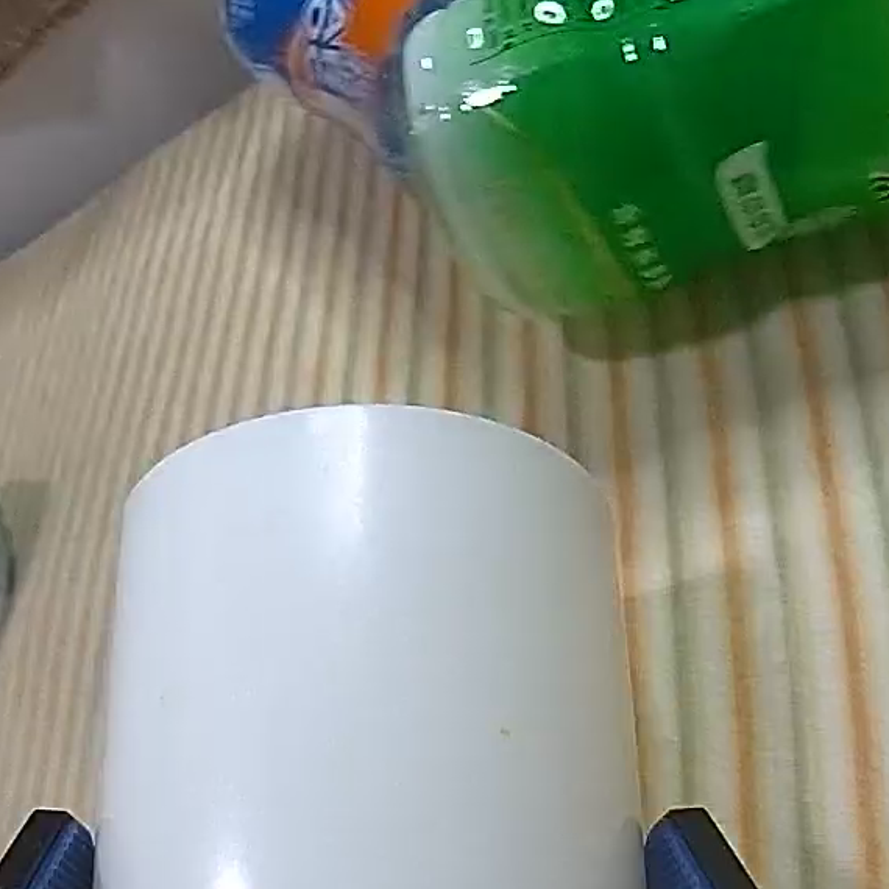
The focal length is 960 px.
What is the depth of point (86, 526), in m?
0.269
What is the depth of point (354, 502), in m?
0.107
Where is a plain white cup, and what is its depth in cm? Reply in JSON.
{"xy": [367, 875], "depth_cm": 9.2}
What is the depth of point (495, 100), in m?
0.137
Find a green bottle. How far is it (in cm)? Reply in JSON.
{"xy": [877, 46], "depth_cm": 11.3}
